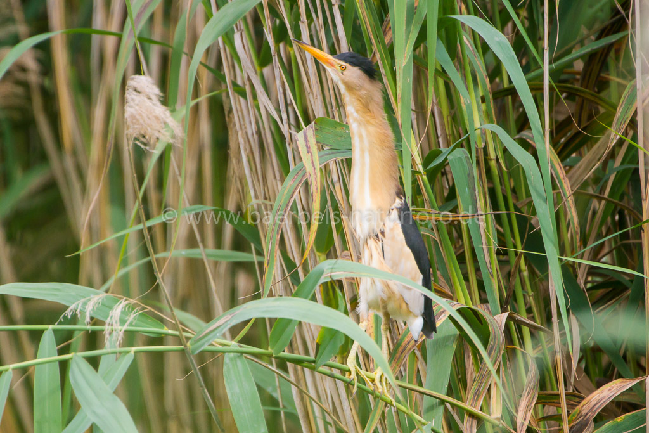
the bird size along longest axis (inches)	13
